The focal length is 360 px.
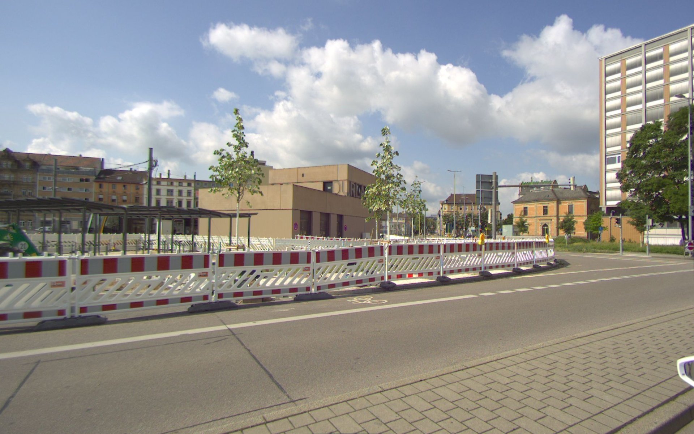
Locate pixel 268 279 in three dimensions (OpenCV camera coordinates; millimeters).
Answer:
(-2296, 1625, 10089)

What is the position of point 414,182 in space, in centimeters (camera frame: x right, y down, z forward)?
(518, -288, 2867)

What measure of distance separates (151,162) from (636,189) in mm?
57490

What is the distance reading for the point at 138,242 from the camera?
2524 centimetres

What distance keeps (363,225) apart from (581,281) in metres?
27.9

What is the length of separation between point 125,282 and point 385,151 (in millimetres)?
10703

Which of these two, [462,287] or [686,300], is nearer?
[686,300]

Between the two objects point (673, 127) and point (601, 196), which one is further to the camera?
point (601, 196)

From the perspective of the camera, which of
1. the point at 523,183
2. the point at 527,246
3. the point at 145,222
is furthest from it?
the point at 523,183

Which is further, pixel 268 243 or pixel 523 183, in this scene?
pixel 523 183

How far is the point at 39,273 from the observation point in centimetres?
554

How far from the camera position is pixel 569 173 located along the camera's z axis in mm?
30714

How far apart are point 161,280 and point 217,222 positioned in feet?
60.8

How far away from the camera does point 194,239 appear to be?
24.1 m

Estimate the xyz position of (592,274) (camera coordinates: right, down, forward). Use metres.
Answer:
(8.07, 1.75, 11.81)

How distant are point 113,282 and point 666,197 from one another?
54.9 metres

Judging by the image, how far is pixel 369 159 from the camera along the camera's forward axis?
52.2ft

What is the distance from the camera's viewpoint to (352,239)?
22.9 metres

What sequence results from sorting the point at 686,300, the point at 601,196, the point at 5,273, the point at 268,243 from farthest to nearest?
the point at 601,196 → the point at 268,243 → the point at 686,300 → the point at 5,273

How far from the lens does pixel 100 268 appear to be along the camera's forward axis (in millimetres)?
5957

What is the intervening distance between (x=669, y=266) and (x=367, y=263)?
12613 mm

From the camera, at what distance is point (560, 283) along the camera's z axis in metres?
9.73

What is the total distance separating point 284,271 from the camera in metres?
12.1
